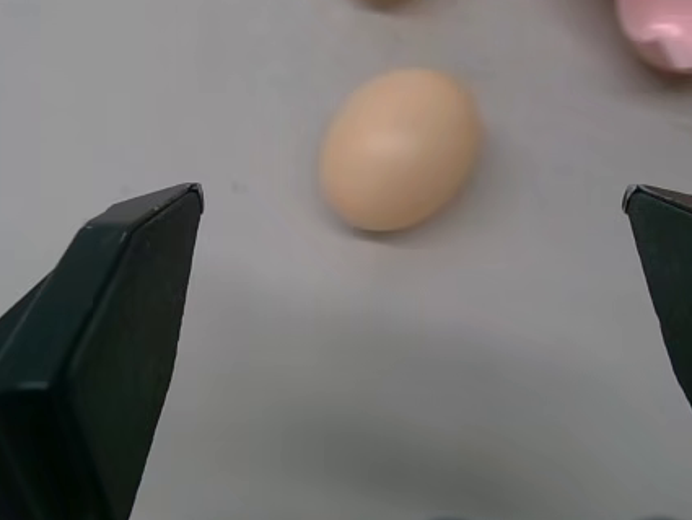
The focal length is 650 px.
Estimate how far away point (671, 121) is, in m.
0.19
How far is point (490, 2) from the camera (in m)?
0.21
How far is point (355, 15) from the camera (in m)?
0.21
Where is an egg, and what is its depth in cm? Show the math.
Pixel: (402, 139)
Edges: (335, 212), (461, 86)
Apparent size = √((461 - 335)² + (212 - 86)²) = 178 px
Physical size ≈ 4.6 cm
Depth = focal length × physical size / apparent size = 650 × 4.6 / 178 = 16.8 cm
